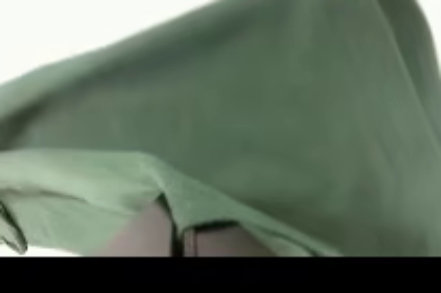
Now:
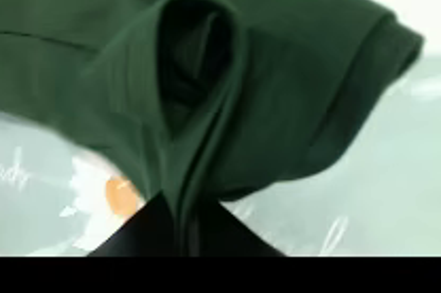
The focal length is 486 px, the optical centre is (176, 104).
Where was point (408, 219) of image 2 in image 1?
out of view
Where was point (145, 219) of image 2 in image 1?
on the gripper
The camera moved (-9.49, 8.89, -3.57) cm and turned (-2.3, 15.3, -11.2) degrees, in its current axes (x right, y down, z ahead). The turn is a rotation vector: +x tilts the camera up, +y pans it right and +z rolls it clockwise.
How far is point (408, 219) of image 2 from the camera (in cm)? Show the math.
In image 1: out of view, so can't triangulate
Depth ~ 29.3 cm
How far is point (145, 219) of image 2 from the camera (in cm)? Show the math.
In image 1: it moves with the camera, so can't triangulate
Depth ~ 15.5 cm
